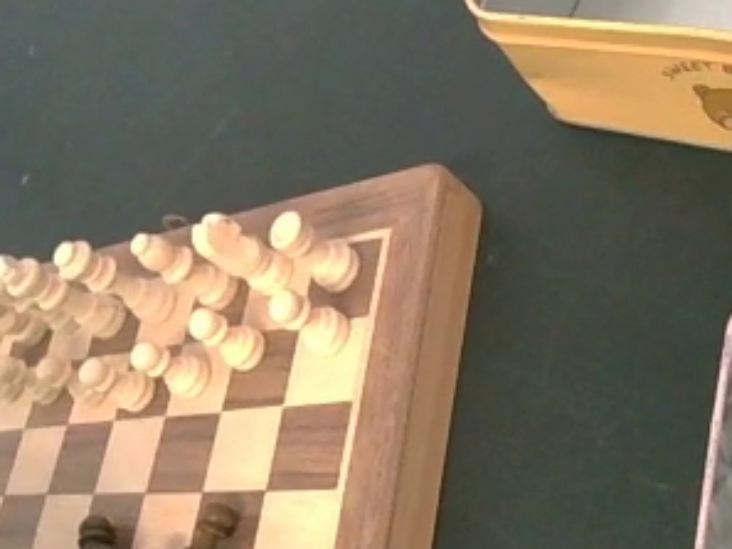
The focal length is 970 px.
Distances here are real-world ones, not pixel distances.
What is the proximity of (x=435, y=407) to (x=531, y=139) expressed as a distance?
10.5 centimetres

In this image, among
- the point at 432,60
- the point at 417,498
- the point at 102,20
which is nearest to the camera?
the point at 417,498

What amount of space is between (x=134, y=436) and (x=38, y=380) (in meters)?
0.062

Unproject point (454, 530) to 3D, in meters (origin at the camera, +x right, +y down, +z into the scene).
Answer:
(0.028, 0.080, 0.293)

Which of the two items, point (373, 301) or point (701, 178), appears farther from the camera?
point (373, 301)

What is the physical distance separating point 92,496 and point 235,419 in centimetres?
7.5

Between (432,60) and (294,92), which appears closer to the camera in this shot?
(432,60)

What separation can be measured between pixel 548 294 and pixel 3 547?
0.246 m

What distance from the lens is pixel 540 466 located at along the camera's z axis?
0.932 feet

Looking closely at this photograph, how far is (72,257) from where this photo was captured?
0.367 metres

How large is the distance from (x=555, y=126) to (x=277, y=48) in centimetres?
17.8

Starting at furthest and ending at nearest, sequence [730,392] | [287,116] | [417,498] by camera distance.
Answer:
[287,116] > [417,498] > [730,392]

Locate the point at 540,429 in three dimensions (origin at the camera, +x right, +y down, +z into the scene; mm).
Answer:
(54, 48, 291)

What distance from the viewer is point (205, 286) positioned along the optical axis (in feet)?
1.203

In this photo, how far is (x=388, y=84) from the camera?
40.8 centimetres

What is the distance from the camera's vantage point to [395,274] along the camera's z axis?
32.3 centimetres

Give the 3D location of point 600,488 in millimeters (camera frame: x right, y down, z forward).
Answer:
(67, 61, 269)

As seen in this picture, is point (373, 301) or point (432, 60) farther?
point (432, 60)

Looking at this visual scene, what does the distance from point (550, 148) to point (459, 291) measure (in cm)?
6.0

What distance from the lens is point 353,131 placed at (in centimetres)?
40.9

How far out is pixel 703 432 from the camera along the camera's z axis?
0.257 meters

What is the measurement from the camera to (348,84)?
0.425 m

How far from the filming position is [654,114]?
297 millimetres
